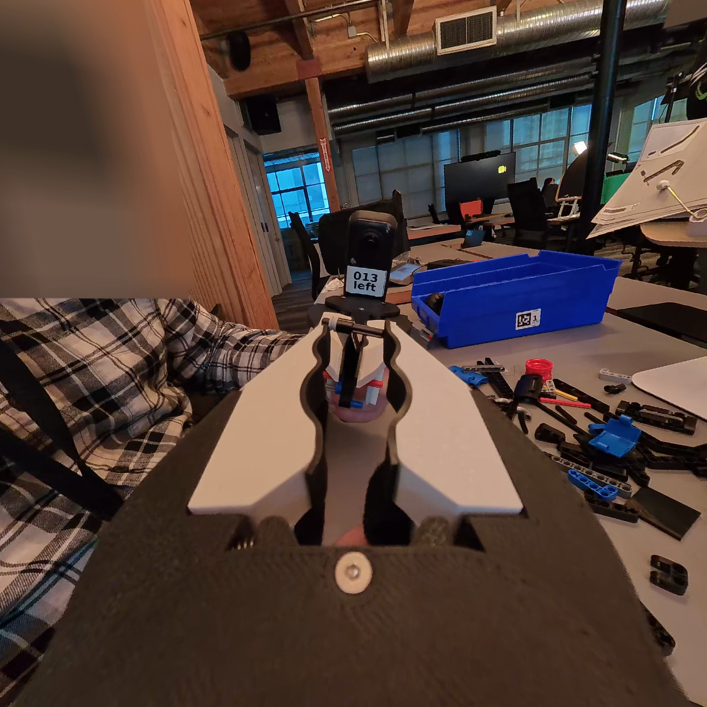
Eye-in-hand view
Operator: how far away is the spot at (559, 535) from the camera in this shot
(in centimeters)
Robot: 5.7 cm
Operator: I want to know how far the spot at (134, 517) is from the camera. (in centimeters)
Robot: 6.1 cm
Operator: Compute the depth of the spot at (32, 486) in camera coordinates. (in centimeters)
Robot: 20.4 cm
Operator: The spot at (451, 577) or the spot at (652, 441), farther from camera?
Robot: The spot at (652, 441)
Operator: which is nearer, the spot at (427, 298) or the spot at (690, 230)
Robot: The spot at (690, 230)
